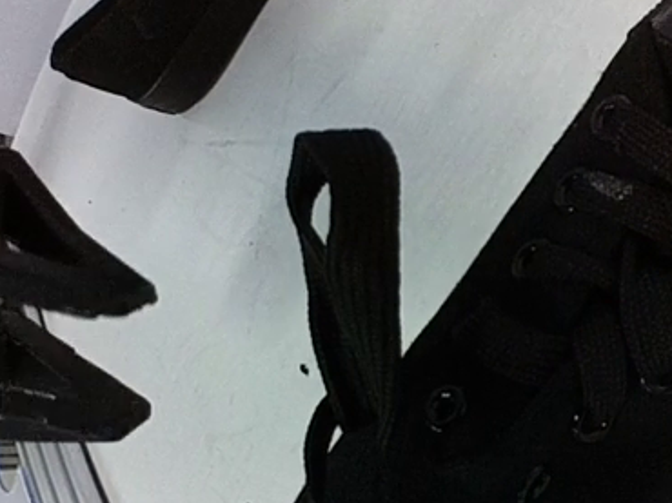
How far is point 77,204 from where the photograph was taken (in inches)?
16.18

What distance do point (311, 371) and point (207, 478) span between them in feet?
0.280

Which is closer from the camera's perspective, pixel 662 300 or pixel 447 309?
pixel 662 300

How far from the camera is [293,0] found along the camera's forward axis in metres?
0.267

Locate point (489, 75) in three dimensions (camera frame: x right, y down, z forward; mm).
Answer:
(48, -56, 188)

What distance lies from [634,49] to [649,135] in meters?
0.023

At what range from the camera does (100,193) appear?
382 millimetres

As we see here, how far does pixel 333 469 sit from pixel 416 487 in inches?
0.77

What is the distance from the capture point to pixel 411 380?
0.396 feet

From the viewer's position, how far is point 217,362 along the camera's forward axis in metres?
0.267

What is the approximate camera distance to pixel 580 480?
10.9cm

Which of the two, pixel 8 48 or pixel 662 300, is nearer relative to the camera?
pixel 662 300

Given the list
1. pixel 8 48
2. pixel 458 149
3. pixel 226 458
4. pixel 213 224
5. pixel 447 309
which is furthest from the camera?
pixel 8 48

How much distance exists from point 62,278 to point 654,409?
116mm

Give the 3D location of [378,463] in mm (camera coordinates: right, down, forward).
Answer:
(7, 40, 112)

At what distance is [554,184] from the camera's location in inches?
4.85

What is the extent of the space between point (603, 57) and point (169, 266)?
22.4 cm

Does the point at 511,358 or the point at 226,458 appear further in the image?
the point at 226,458

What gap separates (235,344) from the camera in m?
0.259

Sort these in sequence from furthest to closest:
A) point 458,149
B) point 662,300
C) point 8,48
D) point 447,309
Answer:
point 8,48 → point 458,149 → point 447,309 → point 662,300

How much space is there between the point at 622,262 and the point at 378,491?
61mm

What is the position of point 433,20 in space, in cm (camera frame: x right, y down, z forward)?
(3.3, -8.1, 20.8)

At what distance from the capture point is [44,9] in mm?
525
